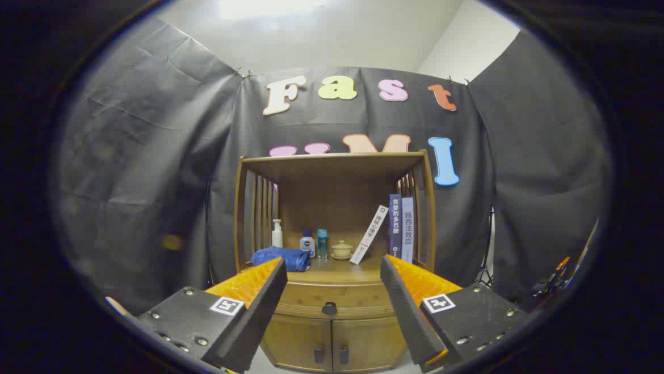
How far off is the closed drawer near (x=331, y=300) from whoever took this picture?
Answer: 38.8 cm
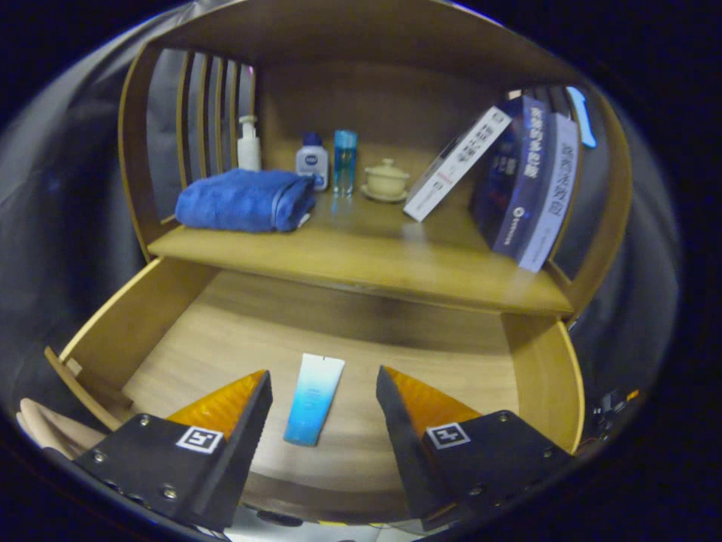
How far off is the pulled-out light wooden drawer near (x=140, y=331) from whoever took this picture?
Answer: 19.9 cm
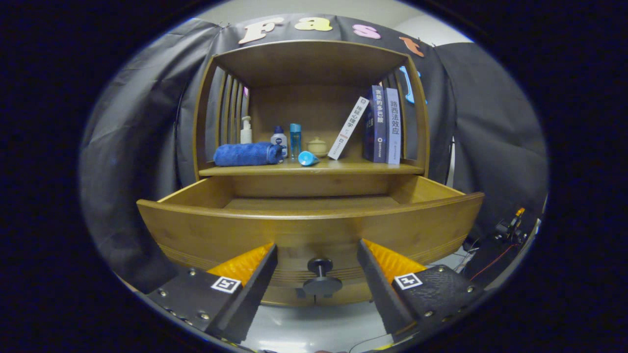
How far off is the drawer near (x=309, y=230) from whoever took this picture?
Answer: 13.9 cm
